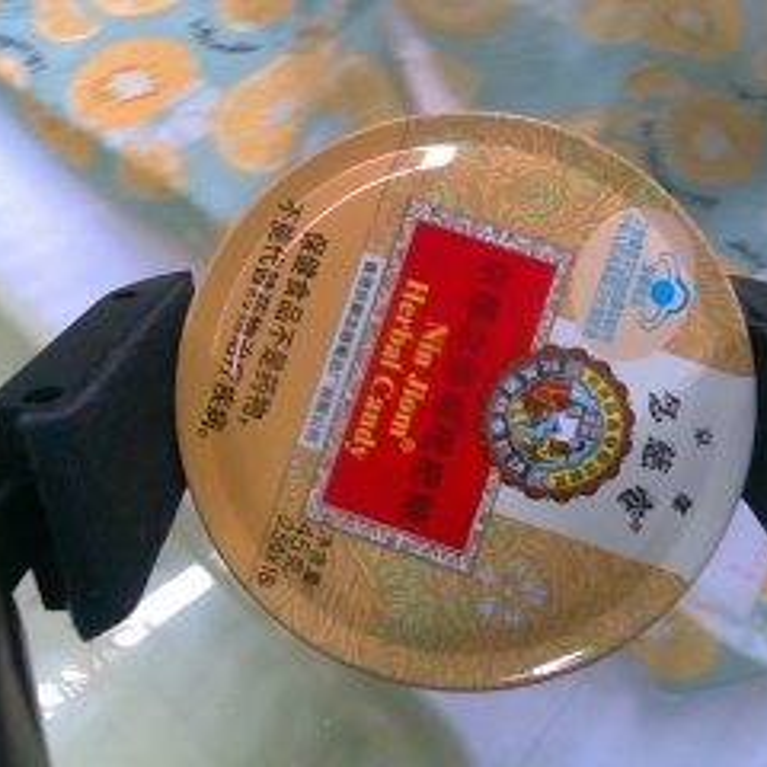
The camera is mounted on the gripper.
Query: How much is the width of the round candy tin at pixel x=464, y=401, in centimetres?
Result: About 6.4 cm.
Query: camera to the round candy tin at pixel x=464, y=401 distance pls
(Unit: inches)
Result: About 3.0 in.
